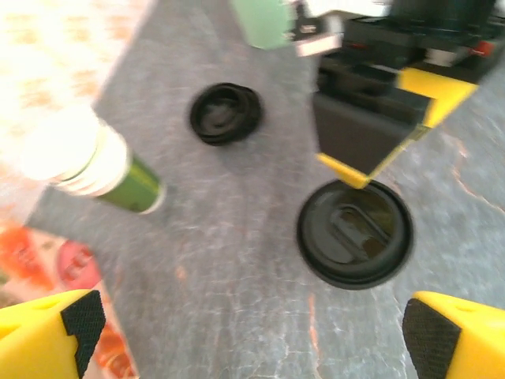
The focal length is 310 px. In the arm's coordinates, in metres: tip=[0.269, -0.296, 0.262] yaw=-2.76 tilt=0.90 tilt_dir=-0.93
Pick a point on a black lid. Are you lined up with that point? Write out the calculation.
Black lid: at (225, 114)
Where the gripper would land if it went straight down: (334, 318)
Error right in the picture: about -0.116 m
Error up in the picture: about 0.262 m
Picture right, in the arm's axes = (cos(yaw), sin(yaw)) = (cos(-2.76), sin(-2.76)) = (-0.928, -0.372)
Picture up, in the arm's axes = (-sin(yaw), cos(yaw)) = (0.372, -0.928)
Move = error right * picture right + error up * picture up = -0.116 * (-0.928, -0.372) + 0.262 * (0.372, -0.928) = (0.205, -0.200) m
Target = tip + move = (0.269, -0.296) + (0.205, -0.200) = (0.474, -0.496) m
Distance to move = sqrt(0.205^2 + (-0.200)^2) = 0.286 m
Lined up (within 0.02 m)? 0.286 >= 0.02, so no
